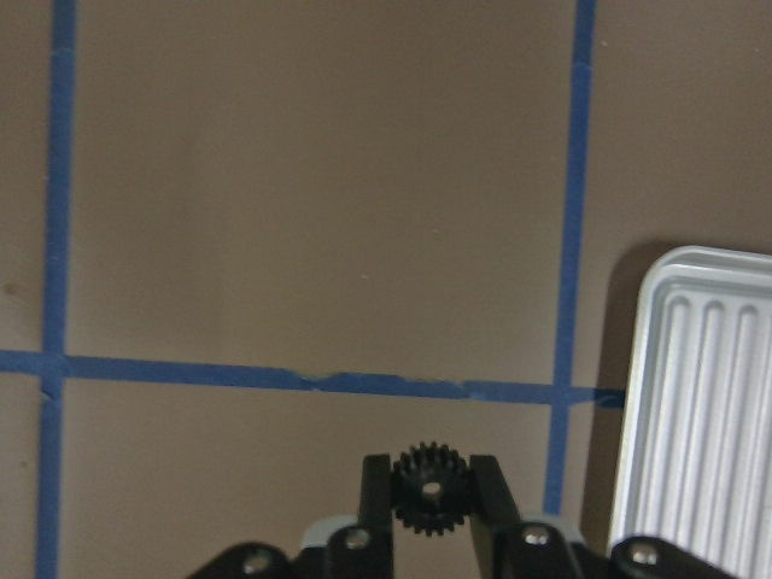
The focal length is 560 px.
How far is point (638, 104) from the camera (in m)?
0.277
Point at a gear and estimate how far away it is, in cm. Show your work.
Location: (430, 475)
Endpoints: (431, 444), (431, 534)
Size in the image = 534 - 444 = 90 px
True size ~ 2.4 cm
Distance = focal length * true size / size in the image = 560 * 2.4 / 90 = 14.9 cm
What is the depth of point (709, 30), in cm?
27.9
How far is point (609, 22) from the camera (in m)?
0.272
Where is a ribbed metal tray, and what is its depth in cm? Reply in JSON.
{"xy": [695, 465], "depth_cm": 29.3}
